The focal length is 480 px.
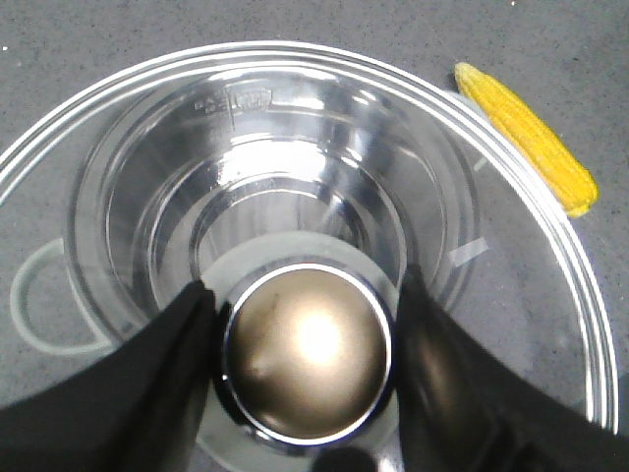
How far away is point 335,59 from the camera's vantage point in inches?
8.26

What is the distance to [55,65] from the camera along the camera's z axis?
0.477 meters

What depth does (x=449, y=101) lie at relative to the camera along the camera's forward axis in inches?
8.15

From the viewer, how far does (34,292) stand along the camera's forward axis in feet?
1.230

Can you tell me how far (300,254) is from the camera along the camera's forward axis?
0.404 ft

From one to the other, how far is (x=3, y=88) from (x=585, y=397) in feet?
1.705

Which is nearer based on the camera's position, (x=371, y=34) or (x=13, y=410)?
(x=13, y=410)

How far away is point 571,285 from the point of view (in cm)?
17.8

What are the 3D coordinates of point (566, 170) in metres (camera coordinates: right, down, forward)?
(0.213, -0.037, 0.412)

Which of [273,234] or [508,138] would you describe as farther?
[508,138]

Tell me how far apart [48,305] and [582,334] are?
359 mm

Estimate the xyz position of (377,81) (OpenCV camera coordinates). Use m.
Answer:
(0.028, -0.059, 0.213)

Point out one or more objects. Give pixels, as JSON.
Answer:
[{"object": "glass lid", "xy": [296, 148]}]

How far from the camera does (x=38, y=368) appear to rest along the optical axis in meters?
0.350

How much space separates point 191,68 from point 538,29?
0.495 m

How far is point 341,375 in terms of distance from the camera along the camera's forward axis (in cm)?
10.4

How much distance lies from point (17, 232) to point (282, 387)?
0.377m

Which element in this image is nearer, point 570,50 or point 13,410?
point 13,410
